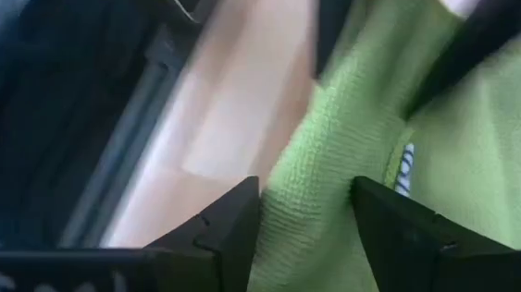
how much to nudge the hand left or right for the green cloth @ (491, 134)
right: 7.2 centimetres

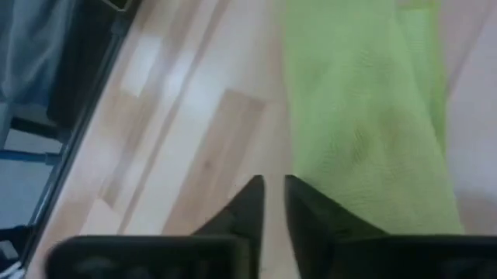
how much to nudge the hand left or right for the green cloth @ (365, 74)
right: 5.0 centimetres

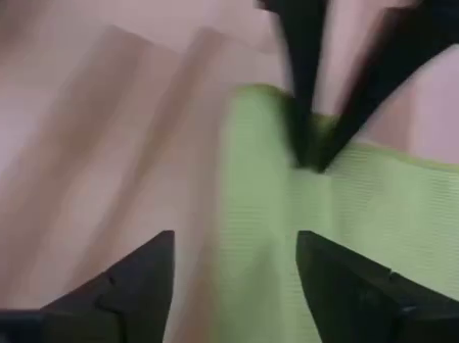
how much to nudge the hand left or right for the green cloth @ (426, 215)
right: 10.4 centimetres

